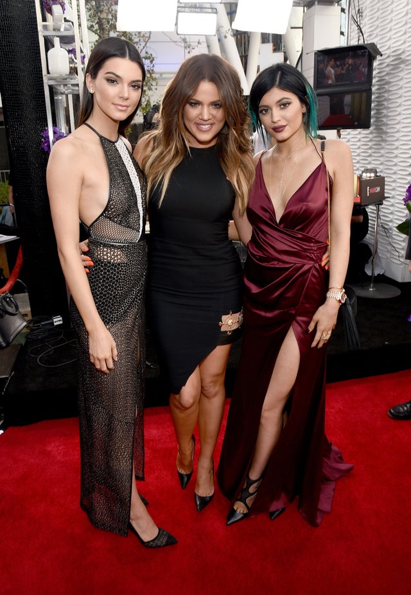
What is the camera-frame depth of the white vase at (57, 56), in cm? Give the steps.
Edges: (56, 37), (59, 76)
True size across the view ≈ 27.5 cm
Size in pixels = √((59 − 56)² + (76 − 37)²) = 39 px
Focal length ≈ 480 px
Distance = focal length × true size / size in pixels = 480 × 27.5 / 39 = 338.5 cm
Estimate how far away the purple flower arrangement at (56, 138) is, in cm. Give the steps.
Edges: (41, 147), (60, 129)
True size across the view ≈ 19.3 cm
Size in pixels = √((60 − 41)² + (147 − 129)²) = 26 px
Distance = focal length × true size / size in pixels = 480 × 19.3 / 26 = 356.3 cm
